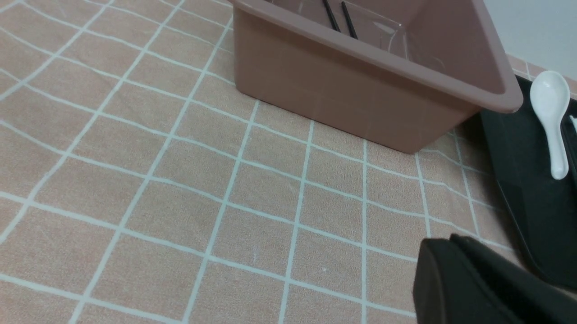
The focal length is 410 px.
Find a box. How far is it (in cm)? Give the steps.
Position in the image: (343, 90)
Opposite edges: (234, 76), (515, 76)
Apparent size = 515 - 234 = 281 px
True size ~ 20.9 cm
Distance from the camera = focal length * true size / apparent size = 410 * 20.9 / 281 = 30.5 cm
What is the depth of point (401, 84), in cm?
27.2
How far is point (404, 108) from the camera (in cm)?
29.2
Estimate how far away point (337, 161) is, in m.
0.307
